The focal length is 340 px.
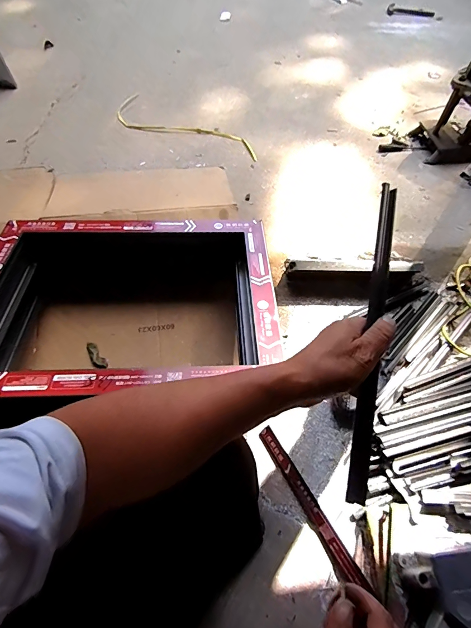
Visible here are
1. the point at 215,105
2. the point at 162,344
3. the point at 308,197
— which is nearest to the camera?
the point at 162,344

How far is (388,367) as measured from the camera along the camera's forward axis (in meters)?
0.901

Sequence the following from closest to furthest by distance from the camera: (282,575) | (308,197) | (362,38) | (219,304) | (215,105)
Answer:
(282,575) < (219,304) < (308,197) < (215,105) < (362,38)

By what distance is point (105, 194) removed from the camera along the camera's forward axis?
1127 millimetres

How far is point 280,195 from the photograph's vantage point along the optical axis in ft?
3.878

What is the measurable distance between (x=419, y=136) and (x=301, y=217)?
2.559 ft

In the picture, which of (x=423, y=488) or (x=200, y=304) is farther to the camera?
(x=200, y=304)

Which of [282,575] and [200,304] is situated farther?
[200,304]

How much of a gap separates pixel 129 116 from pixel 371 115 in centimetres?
106.5

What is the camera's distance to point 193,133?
1389 mm

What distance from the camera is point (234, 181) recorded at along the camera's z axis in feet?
3.934

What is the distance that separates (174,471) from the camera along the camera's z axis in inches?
12.21

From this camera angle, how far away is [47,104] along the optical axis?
148.4 cm

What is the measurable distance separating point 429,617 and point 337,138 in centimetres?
149.2

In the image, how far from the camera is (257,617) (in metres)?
0.654

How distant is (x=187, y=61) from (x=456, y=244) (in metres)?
1.658

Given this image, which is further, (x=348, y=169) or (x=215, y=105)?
(x=215, y=105)

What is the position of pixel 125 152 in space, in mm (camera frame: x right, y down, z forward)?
(-419, -620, 1297)

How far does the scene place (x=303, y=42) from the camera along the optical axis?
1.987 metres

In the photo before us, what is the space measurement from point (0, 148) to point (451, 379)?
1.722 metres

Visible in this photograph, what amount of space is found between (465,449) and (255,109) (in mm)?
1502

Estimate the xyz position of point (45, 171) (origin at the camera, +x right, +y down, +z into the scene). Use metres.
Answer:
(-0.650, -0.487, 1.157)

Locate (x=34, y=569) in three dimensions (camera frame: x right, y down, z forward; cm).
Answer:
(-13.0, 16.5, 22.4)
